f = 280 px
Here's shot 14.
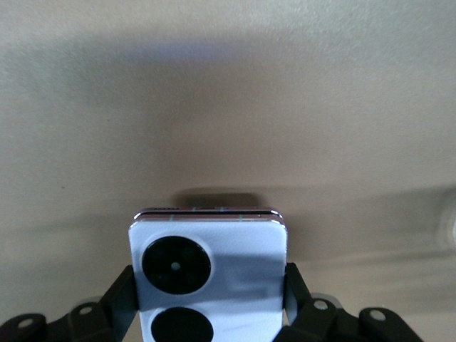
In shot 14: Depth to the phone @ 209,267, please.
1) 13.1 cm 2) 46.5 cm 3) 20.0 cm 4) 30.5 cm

1

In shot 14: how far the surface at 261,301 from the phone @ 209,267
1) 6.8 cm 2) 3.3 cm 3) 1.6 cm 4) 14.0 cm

2

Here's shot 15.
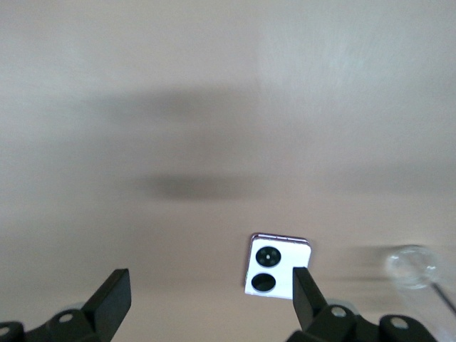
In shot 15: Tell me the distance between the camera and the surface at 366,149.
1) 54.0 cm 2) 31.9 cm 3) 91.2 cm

2

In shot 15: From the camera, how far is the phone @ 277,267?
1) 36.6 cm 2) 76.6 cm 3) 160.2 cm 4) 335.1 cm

1

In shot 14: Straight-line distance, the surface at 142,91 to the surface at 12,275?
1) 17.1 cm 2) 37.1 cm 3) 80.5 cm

1

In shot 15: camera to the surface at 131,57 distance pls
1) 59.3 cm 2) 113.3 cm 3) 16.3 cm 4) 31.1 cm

4

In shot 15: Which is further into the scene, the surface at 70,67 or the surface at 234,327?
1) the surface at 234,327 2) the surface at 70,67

1

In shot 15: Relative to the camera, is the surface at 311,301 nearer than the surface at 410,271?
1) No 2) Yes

2

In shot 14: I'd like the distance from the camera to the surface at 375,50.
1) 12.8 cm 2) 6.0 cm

1

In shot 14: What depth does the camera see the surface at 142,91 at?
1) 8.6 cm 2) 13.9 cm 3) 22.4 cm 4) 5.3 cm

2

